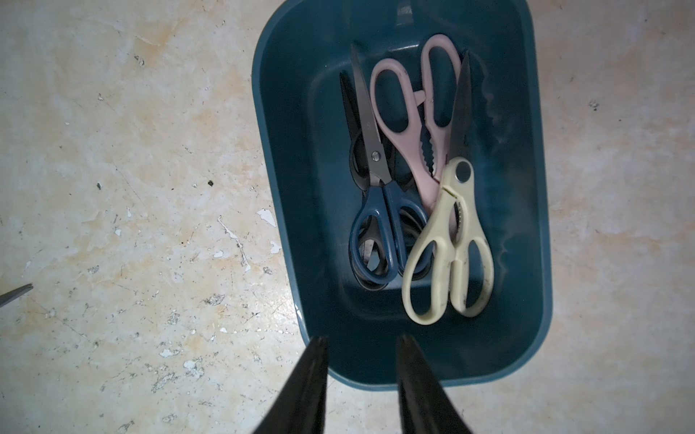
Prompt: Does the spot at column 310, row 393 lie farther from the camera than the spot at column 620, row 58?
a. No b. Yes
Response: a.

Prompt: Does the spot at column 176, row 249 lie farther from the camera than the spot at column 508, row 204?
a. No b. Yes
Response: b.

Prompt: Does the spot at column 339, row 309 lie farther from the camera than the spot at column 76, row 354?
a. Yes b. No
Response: b.

